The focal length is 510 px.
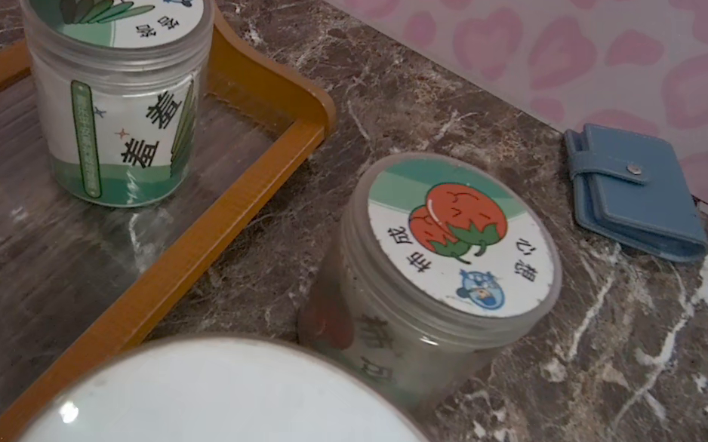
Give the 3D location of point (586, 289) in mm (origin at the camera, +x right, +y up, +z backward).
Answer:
(138, -42, -355)

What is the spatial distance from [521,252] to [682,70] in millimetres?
379

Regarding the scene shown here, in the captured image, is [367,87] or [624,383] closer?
[624,383]

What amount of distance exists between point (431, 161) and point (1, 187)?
22.2 centimetres

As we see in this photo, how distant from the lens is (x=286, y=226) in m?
0.302

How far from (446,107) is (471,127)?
2.6 cm

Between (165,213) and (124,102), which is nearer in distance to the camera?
(124,102)

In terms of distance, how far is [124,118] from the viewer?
0.207 meters

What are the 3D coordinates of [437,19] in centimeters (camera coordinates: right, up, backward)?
(7.7, 19.0, -56.3)

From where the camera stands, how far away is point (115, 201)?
0.244m

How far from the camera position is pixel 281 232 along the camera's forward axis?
29.7 centimetres

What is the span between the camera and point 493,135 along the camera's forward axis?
0.436 meters

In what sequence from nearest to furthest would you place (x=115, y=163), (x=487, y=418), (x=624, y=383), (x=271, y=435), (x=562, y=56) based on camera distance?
(x=271, y=435)
(x=115, y=163)
(x=487, y=418)
(x=624, y=383)
(x=562, y=56)

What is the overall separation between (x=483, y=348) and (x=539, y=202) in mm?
222

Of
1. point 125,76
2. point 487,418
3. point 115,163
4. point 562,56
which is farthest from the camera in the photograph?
point 562,56

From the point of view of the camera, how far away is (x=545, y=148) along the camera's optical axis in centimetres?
44.7

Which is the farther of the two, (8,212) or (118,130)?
(8,212)

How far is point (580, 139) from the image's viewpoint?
450 mm

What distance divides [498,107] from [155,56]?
1.091 feet

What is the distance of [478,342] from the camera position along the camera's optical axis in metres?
0.196

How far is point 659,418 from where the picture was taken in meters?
0.308

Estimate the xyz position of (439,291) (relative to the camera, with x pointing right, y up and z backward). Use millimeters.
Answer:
(28, -24, -190)

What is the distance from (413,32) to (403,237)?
1.388ft
